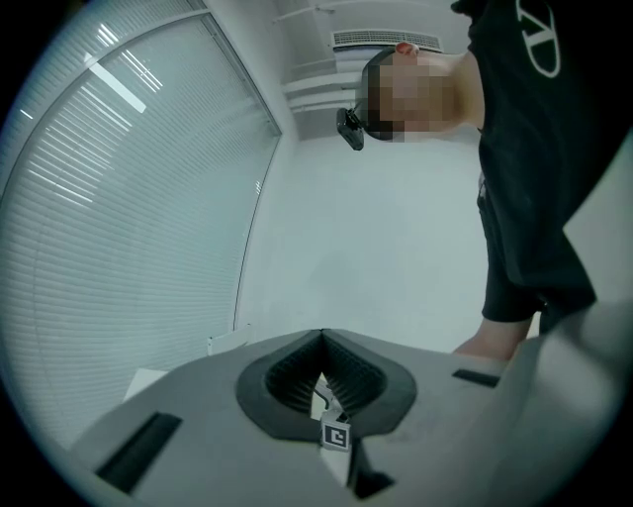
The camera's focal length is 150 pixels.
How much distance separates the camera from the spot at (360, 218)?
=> About 92.7 cm
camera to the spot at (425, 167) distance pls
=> About 88.5 cm
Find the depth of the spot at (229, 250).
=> About 73.5 cm
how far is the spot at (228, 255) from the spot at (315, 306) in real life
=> About 57.5 cm
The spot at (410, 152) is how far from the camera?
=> About 93.8 cm
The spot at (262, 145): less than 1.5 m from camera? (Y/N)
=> Y
